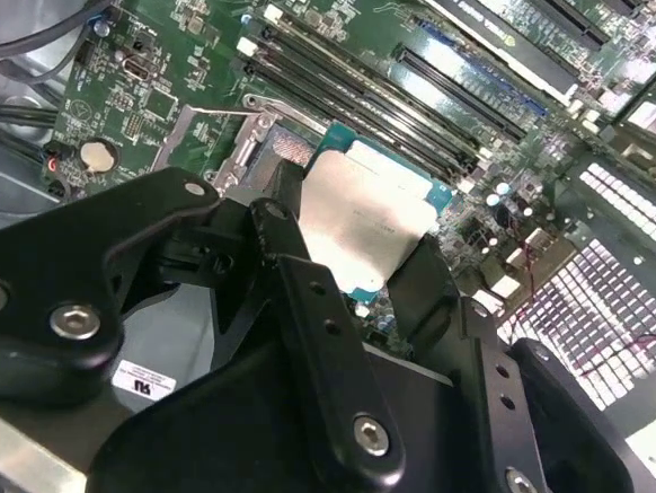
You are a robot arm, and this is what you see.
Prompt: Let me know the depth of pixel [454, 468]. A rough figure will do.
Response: 0.07 m

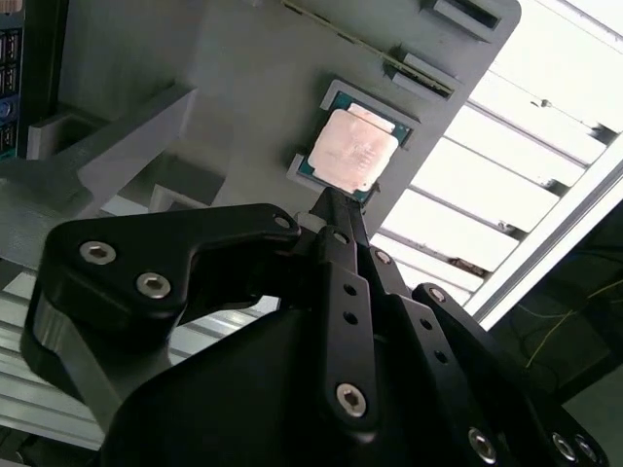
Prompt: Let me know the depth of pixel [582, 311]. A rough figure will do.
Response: 1.33 m

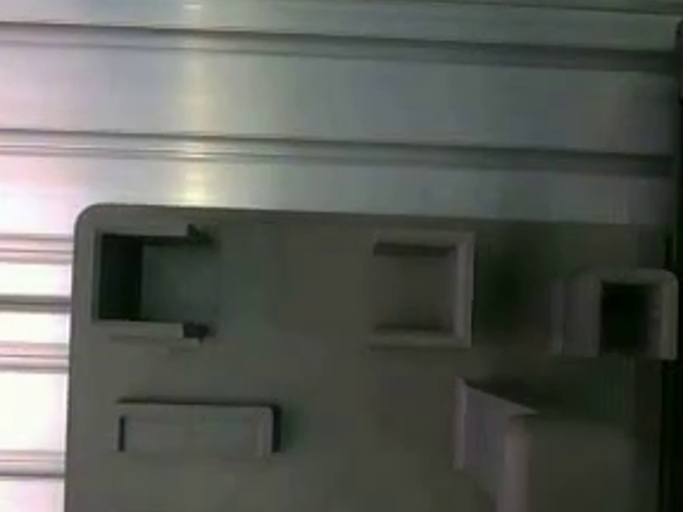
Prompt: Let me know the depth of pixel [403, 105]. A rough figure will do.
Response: 0.36 m

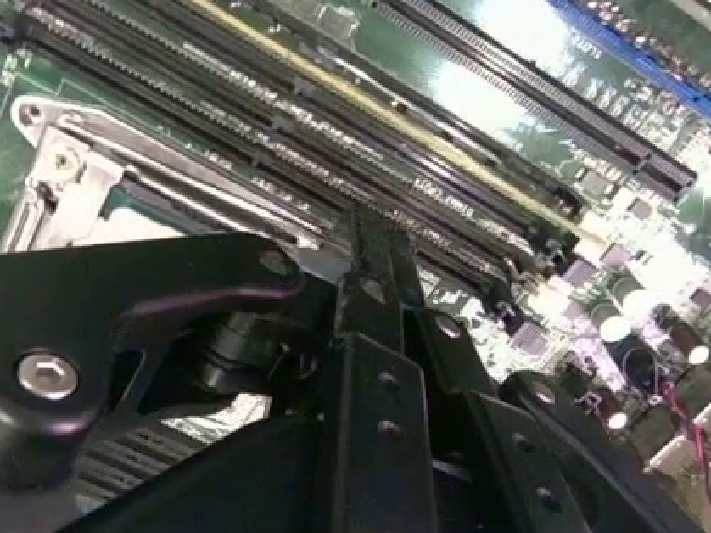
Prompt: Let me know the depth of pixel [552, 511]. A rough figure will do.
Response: 0.08 m

